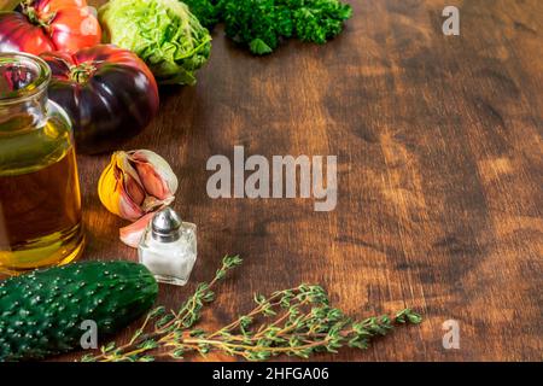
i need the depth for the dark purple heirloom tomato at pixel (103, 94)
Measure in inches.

36.4 in

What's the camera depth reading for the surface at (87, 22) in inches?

39.7 in

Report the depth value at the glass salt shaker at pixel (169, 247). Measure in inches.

32.6 in

